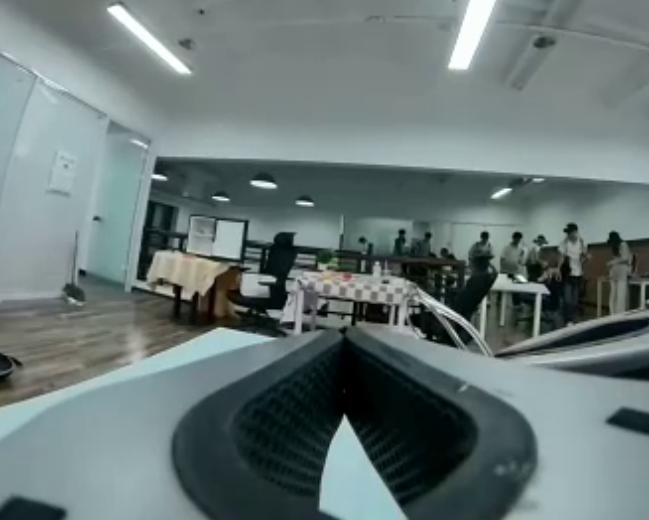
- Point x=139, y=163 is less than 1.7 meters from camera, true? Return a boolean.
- false
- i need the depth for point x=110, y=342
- 2.28 meters
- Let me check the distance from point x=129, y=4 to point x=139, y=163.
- 2.20 meters
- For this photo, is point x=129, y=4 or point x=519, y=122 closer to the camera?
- point x=129, y=4
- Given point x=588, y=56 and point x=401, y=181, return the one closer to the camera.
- point x=588, y=56
